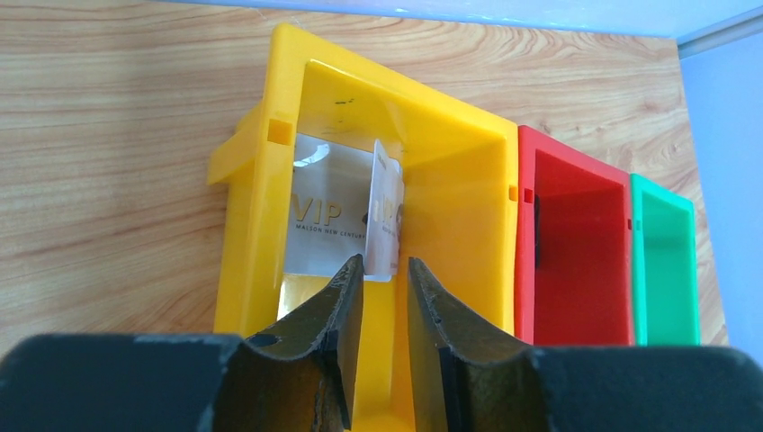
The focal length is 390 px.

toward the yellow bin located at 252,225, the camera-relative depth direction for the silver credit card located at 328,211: closer
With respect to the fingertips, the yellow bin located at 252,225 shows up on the left side of the frame.
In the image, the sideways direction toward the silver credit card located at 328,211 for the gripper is left.
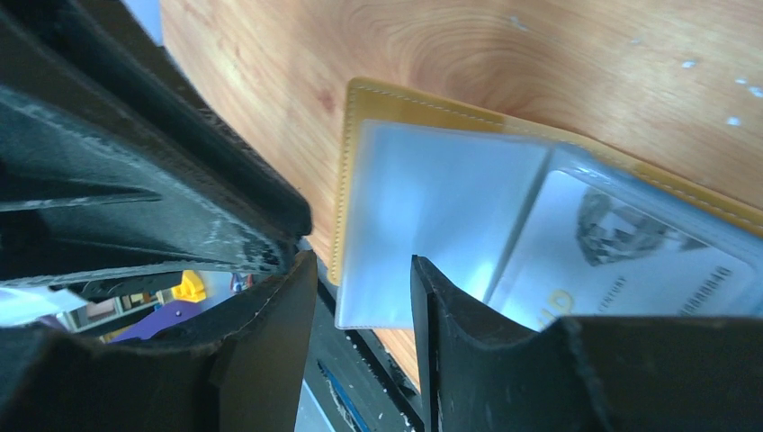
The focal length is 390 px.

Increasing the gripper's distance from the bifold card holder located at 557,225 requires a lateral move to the left.
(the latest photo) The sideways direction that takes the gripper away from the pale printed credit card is left.
